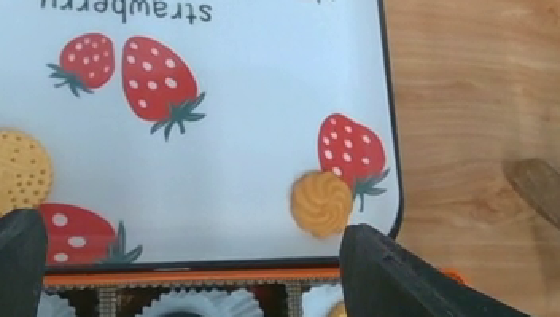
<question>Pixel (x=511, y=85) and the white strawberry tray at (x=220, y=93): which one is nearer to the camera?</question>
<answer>Depth-wise, of pixel (x=511, y=85) and the white strawberry tray at (x=220, y=93), the nearer is the white strawberry tray at (x=220, y=93).</answer>
